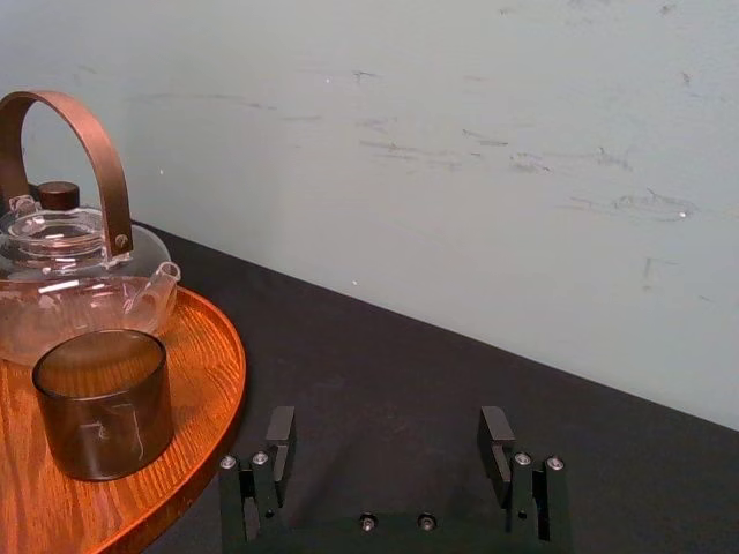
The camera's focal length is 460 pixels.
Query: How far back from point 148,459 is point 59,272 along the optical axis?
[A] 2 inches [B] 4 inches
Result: [A]
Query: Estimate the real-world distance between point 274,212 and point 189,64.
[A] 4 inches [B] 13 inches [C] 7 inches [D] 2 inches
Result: [C]
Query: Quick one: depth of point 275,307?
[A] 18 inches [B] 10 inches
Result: [A]
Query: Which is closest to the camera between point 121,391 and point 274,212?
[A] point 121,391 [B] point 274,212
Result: [A]
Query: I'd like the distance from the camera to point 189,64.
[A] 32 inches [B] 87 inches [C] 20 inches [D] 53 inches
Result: [C]
